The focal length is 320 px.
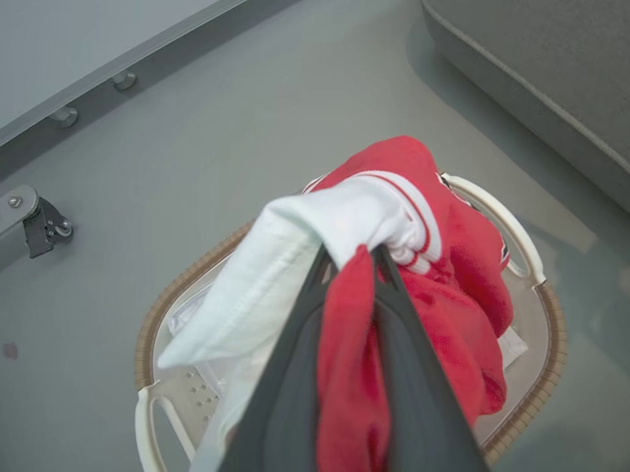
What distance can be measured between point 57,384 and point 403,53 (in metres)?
0.665

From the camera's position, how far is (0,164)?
0.519m

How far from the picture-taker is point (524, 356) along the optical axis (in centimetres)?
24.5

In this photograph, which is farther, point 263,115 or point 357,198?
point 263,115

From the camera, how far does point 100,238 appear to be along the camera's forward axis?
1.503 ft

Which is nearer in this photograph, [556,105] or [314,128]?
[556,105]

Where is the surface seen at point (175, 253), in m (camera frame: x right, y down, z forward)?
(-0.180, 0.022, 0.439)

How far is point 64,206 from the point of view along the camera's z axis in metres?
0.482

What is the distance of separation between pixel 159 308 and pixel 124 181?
0.995ft

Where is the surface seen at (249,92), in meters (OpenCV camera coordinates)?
(-0.102, -0.227, 0.509)

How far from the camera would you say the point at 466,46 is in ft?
1.190

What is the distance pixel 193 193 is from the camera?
0.463 meters

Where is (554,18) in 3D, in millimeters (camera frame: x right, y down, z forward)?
(218, -199, 259)

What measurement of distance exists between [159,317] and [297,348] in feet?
0.746

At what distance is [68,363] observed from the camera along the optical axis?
41.1 centimetres

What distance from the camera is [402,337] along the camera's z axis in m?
0.068

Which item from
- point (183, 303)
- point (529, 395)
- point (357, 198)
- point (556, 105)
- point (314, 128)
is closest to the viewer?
point (357, 198)

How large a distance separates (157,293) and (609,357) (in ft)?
1.809

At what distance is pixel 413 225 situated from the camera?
98 millimetres

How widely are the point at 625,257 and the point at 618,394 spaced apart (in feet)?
0.550

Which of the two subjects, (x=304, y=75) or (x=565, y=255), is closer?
(x=565, y=255)

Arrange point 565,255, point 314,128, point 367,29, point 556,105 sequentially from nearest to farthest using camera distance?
1. point 556,105
2. point 565,255
3. point 314,128
4. point 367,29

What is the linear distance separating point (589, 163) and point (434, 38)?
0.252 meters
